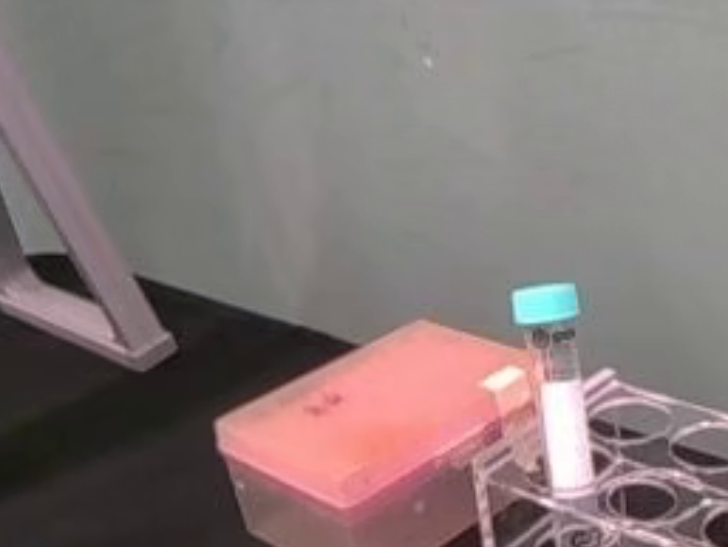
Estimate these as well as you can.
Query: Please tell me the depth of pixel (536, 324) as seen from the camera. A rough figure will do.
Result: approximately 35 centimeters
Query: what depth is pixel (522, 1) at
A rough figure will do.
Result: approximately 82 centimeters
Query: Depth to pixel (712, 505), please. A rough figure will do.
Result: approximately 34 centimeters
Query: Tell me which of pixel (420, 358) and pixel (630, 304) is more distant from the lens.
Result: pixel (630, 304)
